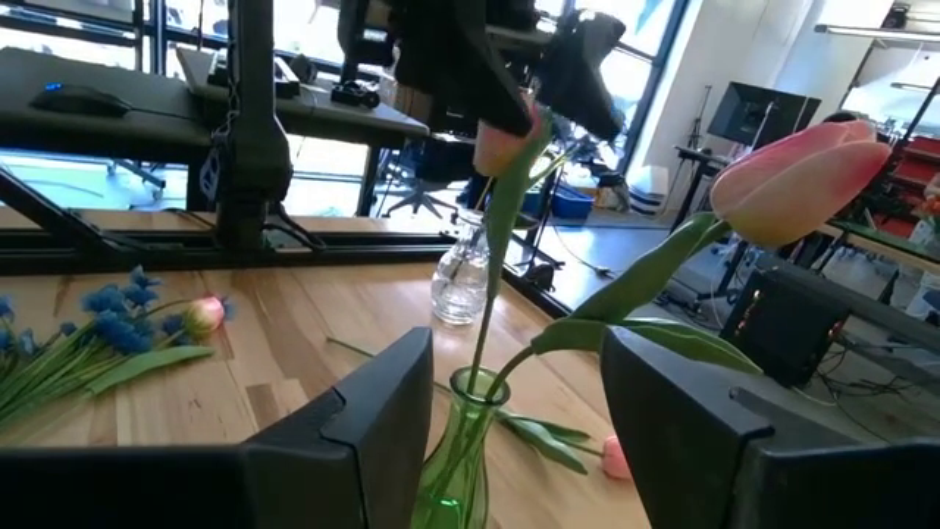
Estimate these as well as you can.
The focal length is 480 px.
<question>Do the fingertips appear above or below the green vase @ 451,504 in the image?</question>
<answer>above</answer>
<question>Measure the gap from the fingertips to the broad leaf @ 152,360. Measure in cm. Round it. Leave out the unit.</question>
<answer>40</answer>
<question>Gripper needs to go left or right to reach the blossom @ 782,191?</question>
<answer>right</answer>
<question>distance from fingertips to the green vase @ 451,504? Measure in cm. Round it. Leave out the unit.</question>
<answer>23</answer>
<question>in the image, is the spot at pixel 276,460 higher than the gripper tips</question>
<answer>no</answer>
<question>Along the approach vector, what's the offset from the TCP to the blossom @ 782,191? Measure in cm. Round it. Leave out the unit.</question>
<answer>4</answer>
